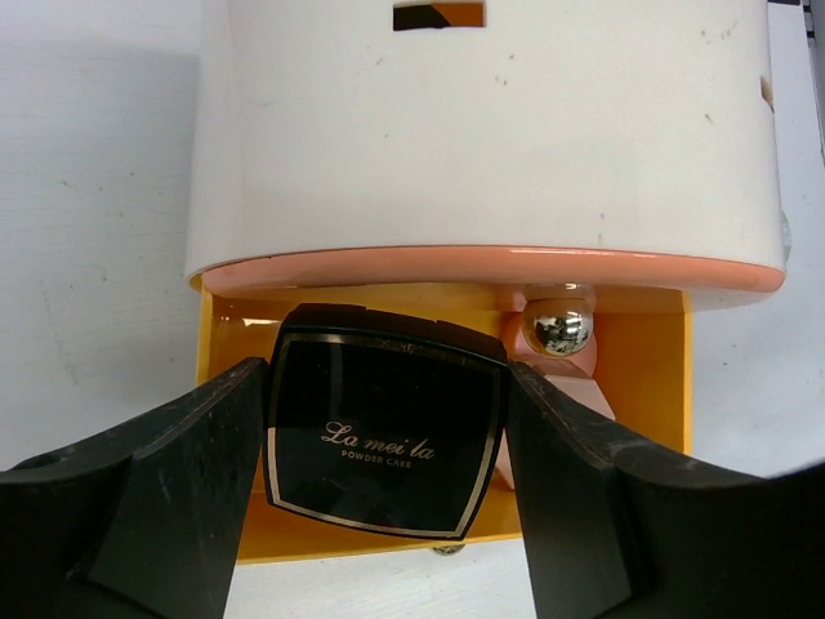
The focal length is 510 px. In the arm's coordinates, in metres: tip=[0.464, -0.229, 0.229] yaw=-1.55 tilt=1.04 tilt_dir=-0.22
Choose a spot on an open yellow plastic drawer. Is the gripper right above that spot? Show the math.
Open yellow plastic drawer: at (651, 388)
Spot straight below the gripper: (384, 371)
Gap right in the image ~ 0.159 m
Gap up in the image ~ -0.009 m
Image right, in the arm's axes = (cos(yaw), sin(yaw)) = (cos(-1.55), sin(-1.55)) = (0.021, -1.000)
Image up, in the arm's axes = (-sin(yaw), cos(yaw)) = (1.000, 0.021)
Move = gap right * image right + gap up * image up = 0.159 * (0.021, -1.000) + (-0.009) * (1.000, 0.021) = (-0.006, -0.159) m
New position = tip + move = (0.464, -0.229) + (-0.006, -0.159) = (0.458, -0.388) m
Length of the move = sqrt((-0.006)**2 + (-0.159)**2) = 0.159 m
Lined up (within 0.02 m)? 0.159 >= 0.02, so no
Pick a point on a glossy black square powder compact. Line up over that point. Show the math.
Glossy black square powder compact: at (384, 440)
Spot straight below the gripper: (384, 371)
Gap right in the image ~ -0.004 m
Gap up in the image ~ -0.019 m
Image right, in the arm's axes = (cos(yaw), sin(yaw)) = (cos(-1.55), sin(-1.55)) = (0.021, -1.000)
Image up, in the arm's axes = (-sin(yaw), cos(yaw)) = (1.000, 0.021)
Move = gap right * image right + gap up * image up = -0.004 * (0.021, -1.000) + (-0.019) * (1.000, 0.021) = (-0.019, 0.004) m
New position = tip + move = (0.464, -0.229) + (-0.019, 0.004) = (0.445, -0.225) m
Length of the move = sqrt((-0.019)**2 + 0.004**2) = 0.019 m
Already lined up (within 0.02 m)? 0.019 < 0.02, so yes
